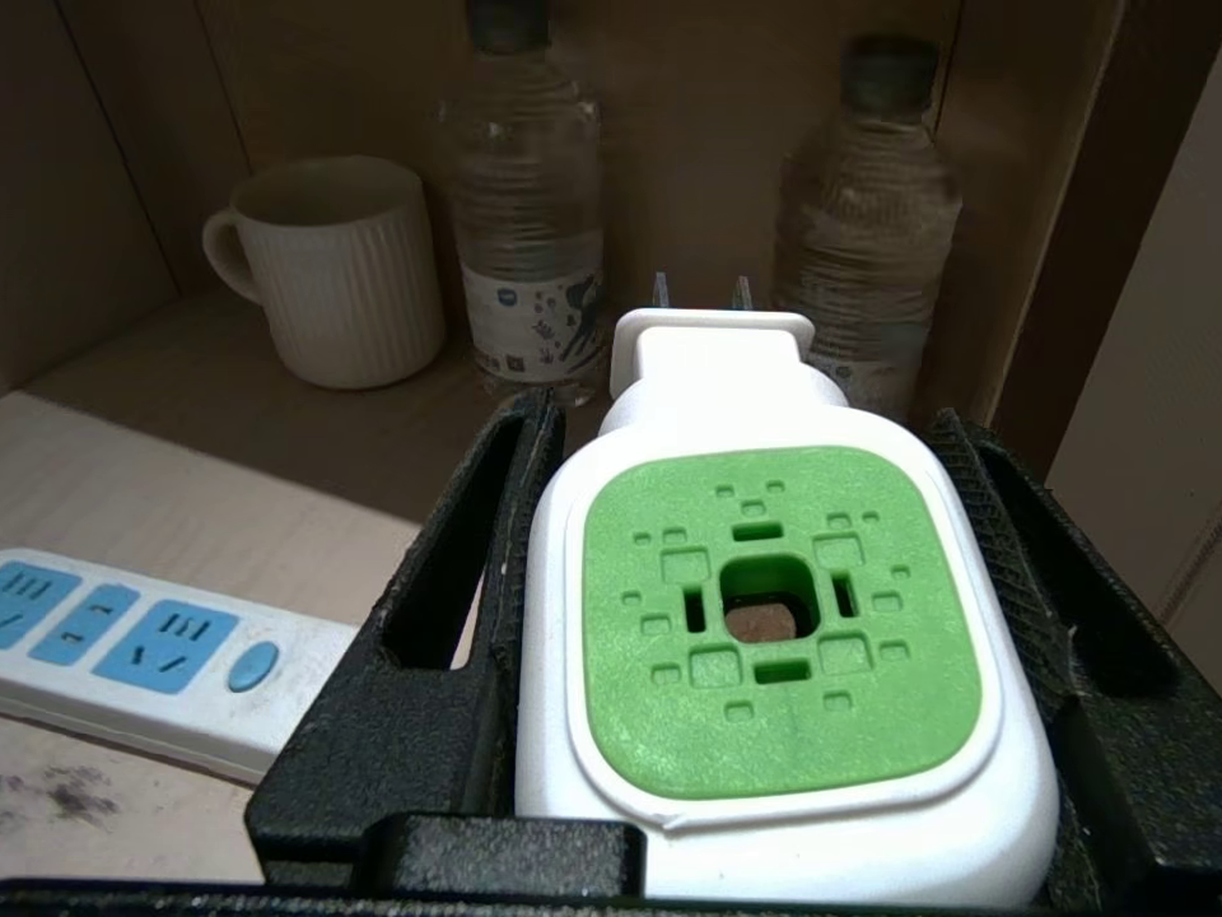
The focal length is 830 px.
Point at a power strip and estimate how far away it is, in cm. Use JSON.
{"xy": [105, 648], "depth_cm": 28.5}
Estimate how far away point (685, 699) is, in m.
0.071
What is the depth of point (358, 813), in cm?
6.3
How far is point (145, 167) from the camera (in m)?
0.457
